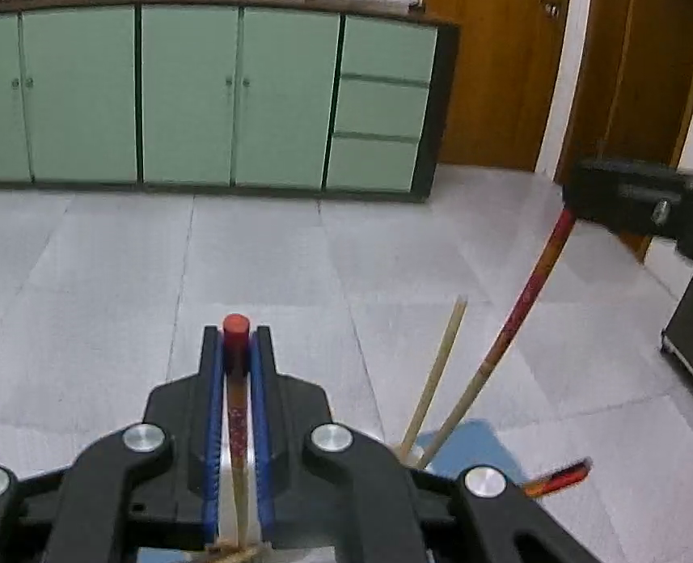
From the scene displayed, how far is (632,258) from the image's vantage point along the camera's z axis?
2.084 meters

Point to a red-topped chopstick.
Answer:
[236,420]

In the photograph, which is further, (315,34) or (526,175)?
(526,175)

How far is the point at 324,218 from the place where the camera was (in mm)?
1911

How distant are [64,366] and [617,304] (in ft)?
6.128

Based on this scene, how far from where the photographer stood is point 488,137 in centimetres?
265.0

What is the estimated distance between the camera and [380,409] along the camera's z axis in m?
1.170

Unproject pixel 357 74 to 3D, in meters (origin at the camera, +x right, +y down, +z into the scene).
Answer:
(0.065, -0.768, 1.761)

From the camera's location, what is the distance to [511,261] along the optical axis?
1875mm

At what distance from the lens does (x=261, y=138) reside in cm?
183.5

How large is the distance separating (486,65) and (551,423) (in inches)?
75.76

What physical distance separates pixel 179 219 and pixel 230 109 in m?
0.458

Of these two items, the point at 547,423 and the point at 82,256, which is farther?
the point at 82,256

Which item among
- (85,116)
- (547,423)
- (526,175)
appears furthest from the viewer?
(526,175)

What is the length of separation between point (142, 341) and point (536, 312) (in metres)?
1.242

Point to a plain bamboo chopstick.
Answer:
(433, 381)

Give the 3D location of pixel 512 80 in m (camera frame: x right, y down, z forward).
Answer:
(0.962, -1.055, 2.483)

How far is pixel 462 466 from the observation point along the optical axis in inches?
17.77

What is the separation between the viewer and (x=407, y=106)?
1873 millimetres
